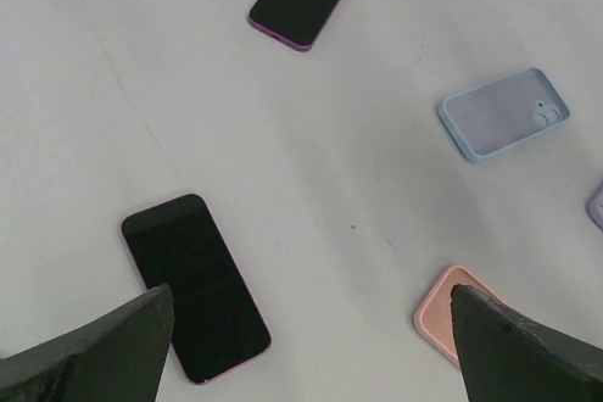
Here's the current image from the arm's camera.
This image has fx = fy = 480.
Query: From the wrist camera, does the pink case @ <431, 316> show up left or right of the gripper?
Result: Right, judging by the image.
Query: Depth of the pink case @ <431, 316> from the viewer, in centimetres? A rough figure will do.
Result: It's 42 cm away.
